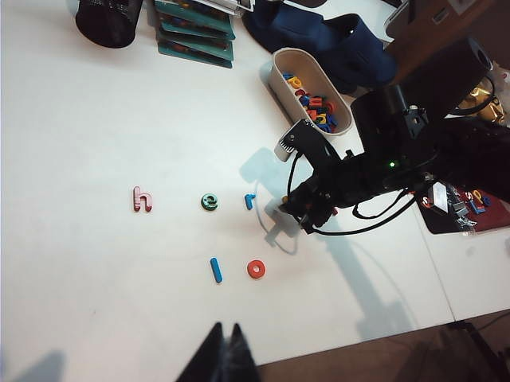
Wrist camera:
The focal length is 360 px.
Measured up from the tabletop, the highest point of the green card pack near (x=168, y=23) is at 3.1cm.
